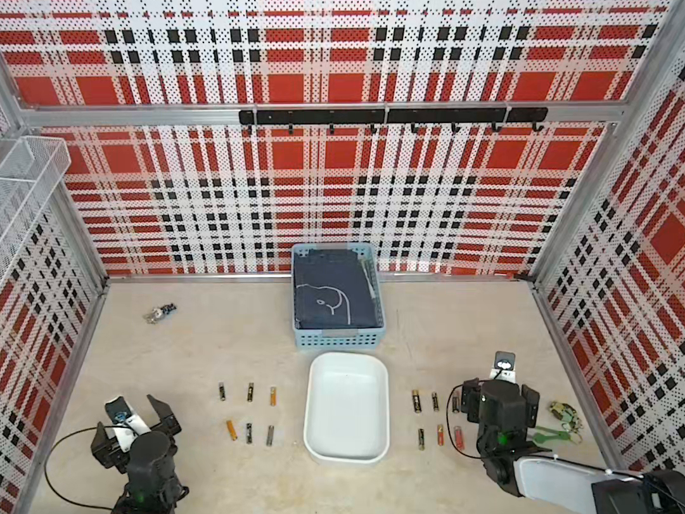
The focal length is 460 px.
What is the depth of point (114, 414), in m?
0.715
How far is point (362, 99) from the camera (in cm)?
91.2
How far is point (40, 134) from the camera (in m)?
0.950
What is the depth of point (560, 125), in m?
0.955
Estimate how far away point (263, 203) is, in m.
1.116
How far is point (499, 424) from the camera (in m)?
0.710
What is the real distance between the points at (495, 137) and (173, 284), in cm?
86.8
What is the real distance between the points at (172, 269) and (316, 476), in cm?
69.9
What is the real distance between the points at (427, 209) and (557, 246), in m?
0.345
